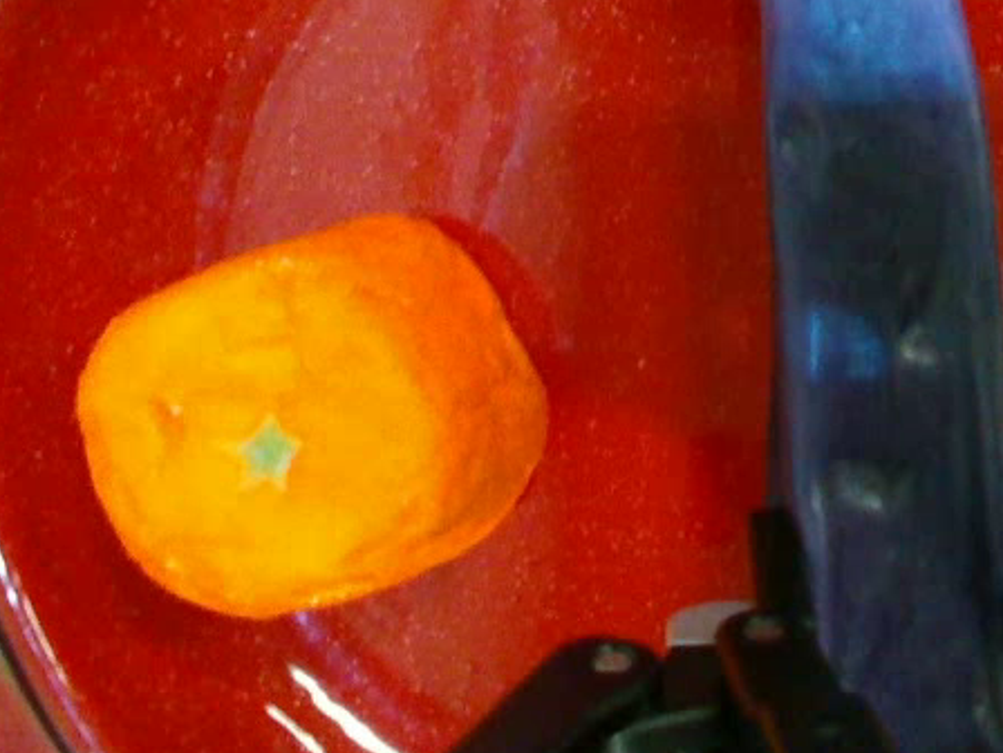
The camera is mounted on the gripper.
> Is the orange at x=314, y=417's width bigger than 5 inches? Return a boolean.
False
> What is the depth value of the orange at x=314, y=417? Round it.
Maybe 7 inches.
